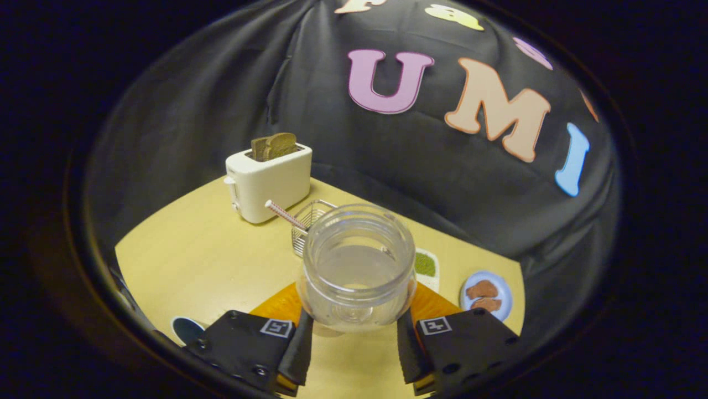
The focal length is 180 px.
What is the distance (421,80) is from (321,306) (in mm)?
656

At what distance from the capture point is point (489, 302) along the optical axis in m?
0.282

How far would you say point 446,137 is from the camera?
1.600 feet

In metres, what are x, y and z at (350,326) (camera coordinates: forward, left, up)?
(0.082, 0.004, -0.079)

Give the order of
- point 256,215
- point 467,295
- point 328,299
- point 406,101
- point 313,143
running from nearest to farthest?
point 328,299, point 467,295, point 256,215, point 406,101, point 313,143

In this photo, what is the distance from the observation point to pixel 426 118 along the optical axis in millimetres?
488

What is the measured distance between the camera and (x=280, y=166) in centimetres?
37.1

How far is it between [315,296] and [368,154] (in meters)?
0.660

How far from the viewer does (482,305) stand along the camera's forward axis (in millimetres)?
279

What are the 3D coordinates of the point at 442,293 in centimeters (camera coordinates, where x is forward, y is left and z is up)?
(32.6, -18.7, -22.1)

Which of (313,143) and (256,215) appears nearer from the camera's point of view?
(256,215)

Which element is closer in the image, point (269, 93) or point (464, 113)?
point (464, 113)

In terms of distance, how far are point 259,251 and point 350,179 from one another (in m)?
0.540

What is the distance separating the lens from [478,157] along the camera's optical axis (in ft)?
1.516

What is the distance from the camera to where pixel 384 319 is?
0.083m

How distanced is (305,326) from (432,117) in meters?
0.622

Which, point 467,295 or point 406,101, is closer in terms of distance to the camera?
point 467,295

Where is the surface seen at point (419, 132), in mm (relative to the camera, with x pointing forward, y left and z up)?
(528, -202, 276)

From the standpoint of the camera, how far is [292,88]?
2.199ft

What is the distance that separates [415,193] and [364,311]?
616mm

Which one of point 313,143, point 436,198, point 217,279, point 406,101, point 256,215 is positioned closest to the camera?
point 217,279

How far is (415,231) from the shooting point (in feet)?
1.580

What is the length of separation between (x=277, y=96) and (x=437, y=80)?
78.2cm
